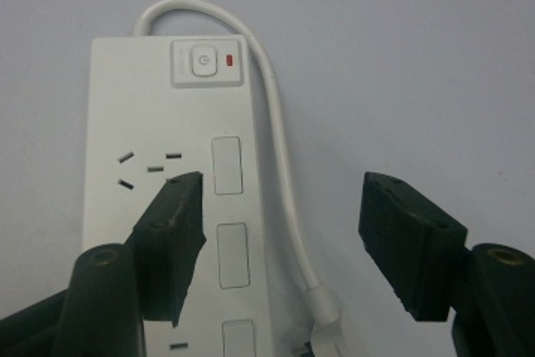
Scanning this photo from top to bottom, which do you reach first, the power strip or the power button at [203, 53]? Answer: the power button
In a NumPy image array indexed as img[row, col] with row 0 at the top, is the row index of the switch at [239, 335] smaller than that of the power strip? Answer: no
